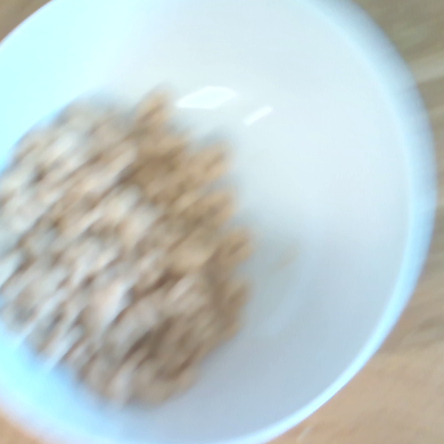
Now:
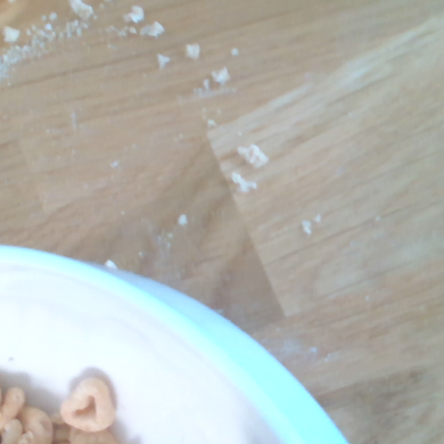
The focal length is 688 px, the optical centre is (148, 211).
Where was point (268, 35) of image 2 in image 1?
out of view
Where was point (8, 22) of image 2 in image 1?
out of view
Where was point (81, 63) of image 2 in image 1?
out of view
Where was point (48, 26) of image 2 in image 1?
out of view
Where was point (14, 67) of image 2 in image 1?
out of view
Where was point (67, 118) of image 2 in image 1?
out of view
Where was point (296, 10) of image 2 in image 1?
out of view
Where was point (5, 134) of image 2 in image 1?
out of view
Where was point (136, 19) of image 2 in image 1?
out of view
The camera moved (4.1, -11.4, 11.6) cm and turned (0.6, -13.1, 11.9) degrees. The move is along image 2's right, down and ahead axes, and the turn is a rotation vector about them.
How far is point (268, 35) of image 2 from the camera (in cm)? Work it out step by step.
In image 1: out of view, so can't triangulate
Estimated depth ≈ 17.5 cm
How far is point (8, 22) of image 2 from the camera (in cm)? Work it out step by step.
In image 1: out of view, so can't triangulate
Estimated depth ≈ 20.2 cm
